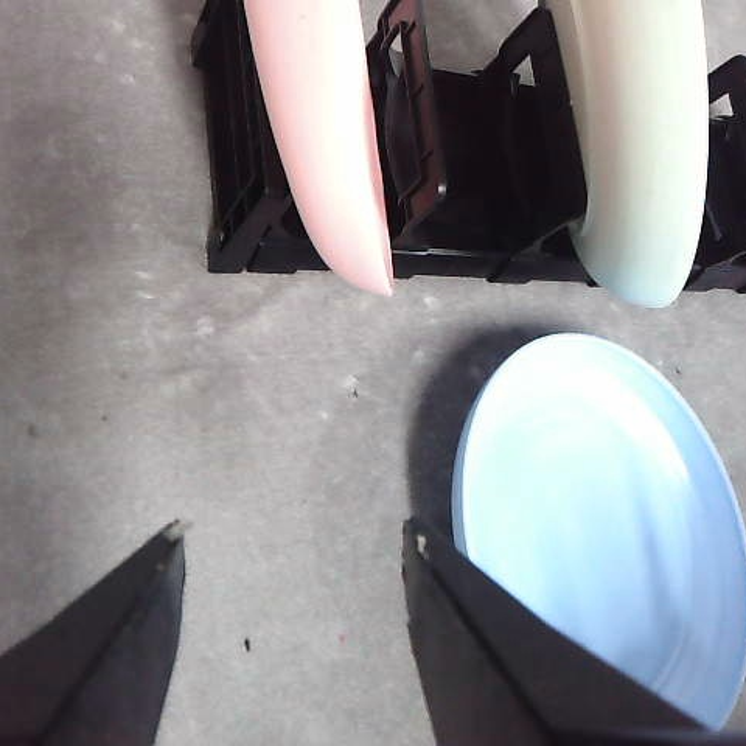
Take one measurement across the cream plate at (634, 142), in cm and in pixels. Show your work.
Actual span ≈ 5.1 cm
Edges: (581, 155), (707, 144)
Apparent span = sqrt((707 - 581)^2 + (155 - 144)^2) = 126 px
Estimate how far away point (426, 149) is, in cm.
29.9
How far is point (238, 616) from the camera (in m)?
0.297
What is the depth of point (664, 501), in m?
0.391
